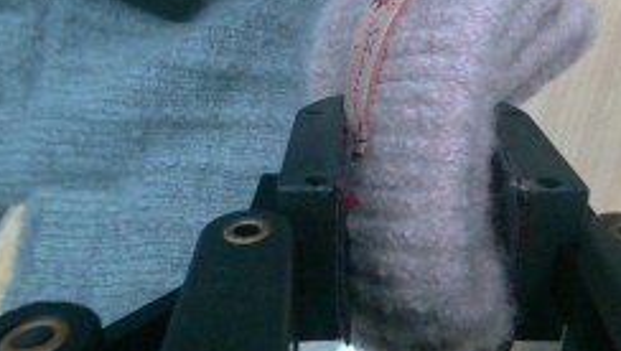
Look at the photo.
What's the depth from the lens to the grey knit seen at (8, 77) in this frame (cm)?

15.7 centimetres.

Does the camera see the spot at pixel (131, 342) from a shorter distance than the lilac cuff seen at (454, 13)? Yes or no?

Yes.

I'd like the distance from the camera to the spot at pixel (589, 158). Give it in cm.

25.7 centimetres.

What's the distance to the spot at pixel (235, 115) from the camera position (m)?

0.133 metres.

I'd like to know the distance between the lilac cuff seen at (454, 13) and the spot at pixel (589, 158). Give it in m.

0.199 metres.

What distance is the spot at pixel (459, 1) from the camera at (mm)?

93 millimetres.

